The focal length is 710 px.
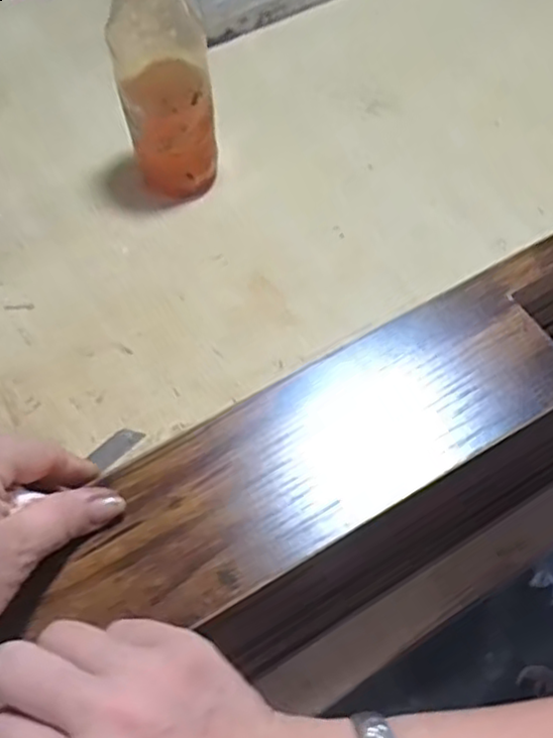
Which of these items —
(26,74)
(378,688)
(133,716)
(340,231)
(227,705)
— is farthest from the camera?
(378,688)

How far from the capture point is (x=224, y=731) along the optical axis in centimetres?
23.7

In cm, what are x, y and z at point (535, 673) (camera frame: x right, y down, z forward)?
(44.2, 52.0, 114.6)

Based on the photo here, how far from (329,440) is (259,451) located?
3.4 centimetres

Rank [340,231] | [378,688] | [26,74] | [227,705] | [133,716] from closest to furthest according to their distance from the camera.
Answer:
[133,716] → [227,705] → [340,231] → [26,74] → [378,688]

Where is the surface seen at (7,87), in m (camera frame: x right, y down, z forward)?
(-0.254, -0.263, 0.727)

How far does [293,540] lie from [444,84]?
1.826 ft

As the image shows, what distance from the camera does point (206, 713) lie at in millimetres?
237

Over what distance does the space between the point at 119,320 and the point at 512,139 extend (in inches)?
15.37

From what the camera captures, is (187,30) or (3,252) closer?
(187,30)

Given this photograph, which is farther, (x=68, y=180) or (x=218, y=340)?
(x=68, y=180)

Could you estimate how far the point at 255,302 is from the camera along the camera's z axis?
58.1cm

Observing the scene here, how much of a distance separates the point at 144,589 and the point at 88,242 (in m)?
0.389

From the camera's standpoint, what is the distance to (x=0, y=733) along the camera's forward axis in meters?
0.228

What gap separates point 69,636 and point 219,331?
0.342 metres

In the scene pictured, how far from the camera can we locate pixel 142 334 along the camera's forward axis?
57.1 centimetres

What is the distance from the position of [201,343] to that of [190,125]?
170 mm

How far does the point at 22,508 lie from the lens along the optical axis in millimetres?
301

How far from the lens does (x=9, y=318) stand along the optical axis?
23.02 inches

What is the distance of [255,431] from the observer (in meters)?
0.347

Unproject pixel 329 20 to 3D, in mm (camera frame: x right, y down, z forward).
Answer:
(55, -349, 772)

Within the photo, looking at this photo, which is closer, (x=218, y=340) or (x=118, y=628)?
(x=118, y=628)

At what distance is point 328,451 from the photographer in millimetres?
342
